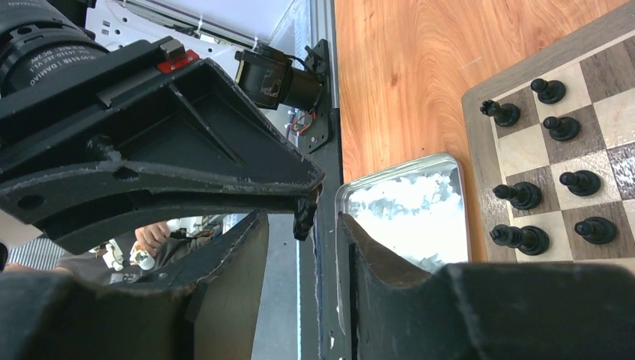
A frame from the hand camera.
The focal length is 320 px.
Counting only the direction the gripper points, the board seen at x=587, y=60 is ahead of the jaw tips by 4 inches.
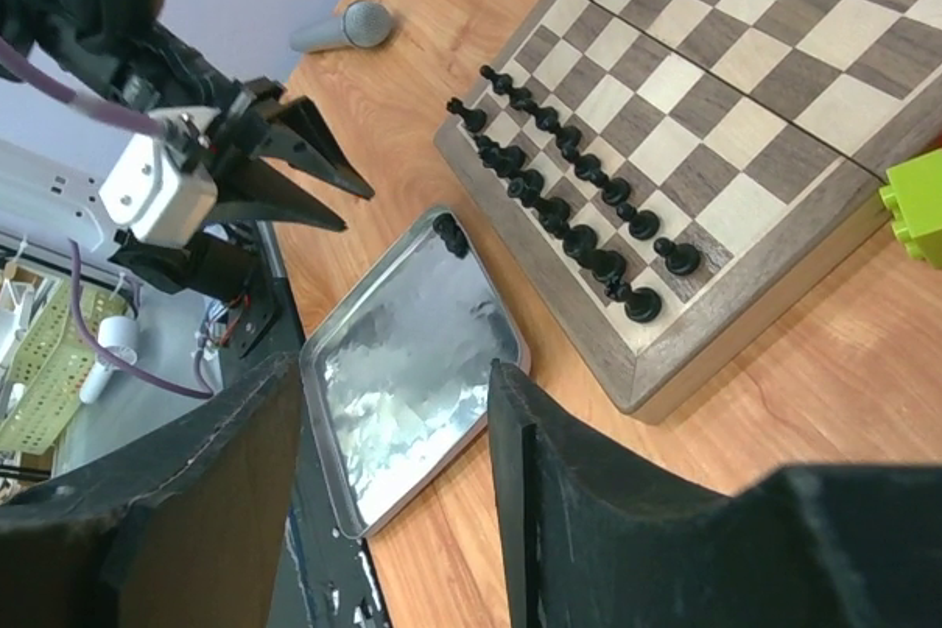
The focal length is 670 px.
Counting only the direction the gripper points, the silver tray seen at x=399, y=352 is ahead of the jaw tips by 8 inches.
